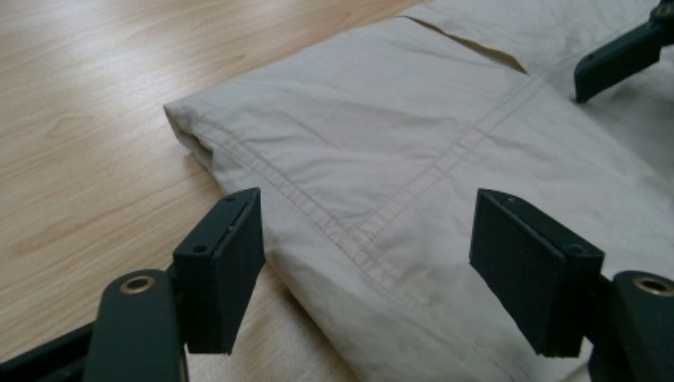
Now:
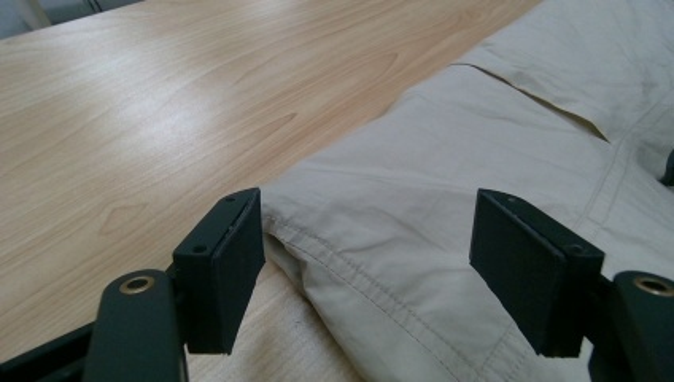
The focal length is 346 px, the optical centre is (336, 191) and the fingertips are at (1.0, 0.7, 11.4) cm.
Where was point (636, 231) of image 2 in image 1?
[519, 138]
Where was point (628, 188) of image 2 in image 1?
[527, 109]
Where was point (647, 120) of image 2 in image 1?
[567, 63]
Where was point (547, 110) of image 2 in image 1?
[471, 51]
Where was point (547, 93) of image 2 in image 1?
[475, 36]
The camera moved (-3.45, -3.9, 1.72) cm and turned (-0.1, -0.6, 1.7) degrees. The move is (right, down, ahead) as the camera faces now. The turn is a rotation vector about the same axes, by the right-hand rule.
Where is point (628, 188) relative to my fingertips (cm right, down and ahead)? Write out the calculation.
Same point in image 1: (527, 109)
Lens distortion: small
Without the rotation = (527, 109) rotated by (0.1, 0.6, -1.7) degrees = (529, 102)
Parallax in x = 529 − 628 = -99 px
Pixels from centre = 529 − 336 = 193 px
Depth = (focal length × move right − pixels from centre × move ahead) ÷ parallax = (346 × (-3.45) − 193 × 1.72) ÷ (-99) = (-1193.7 − 331.96) ÷ (-99) = -1525.66 ÷ (-99) = 15.4 cm
Right of the camera = (x − centre x) × depth ÷ focal length = (628 − 336) × 15.4 ÷ 346 = 13.0 cm
Down from the camera = (y − centre y) × depth ÷ focal length = (188 − 191) × 15.4 ÷ 346 = -0.1 cm
From the fingertips = (right, down, depth) − fingertips = (13.0, -0.1, 15.4) − (1.0, 0.7, 11.4) = (12.0, -0.8, 4.0) cm
Is that point where the fingertips would close? no
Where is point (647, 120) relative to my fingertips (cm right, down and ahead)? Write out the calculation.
Same point in image 1: (567, 63)
Lens distortion: small
Without the rotation = (567, 63) rotated by (0.1, 0.6, -1.7) degrees = (568, 55)
Parallax in x = 568 − 647 = -79 px
Pixels from centre = 568 − 336 = 232 px
Depth = (focal length × move right − pixels from centre × move ahead) ÷ parallax = (346 × (-3.45) − 232 × 1.72) ÷ (-79) = (-1193.7 − 399.04) ÷ (-79) = -1592.74 ÷ (-79) = 20.2 cm
Right of the camera ≈ 18.4 cm
Down from the camera ≈ -4.2 cm
From the fingertips = (right, down, depth) − fingertips = (18.4, -4.2, 20.2) − (1.0, 0.7, 11.4) = (17.4, -4.9, 8.8) cm
Is that point where the fingertips would close? no
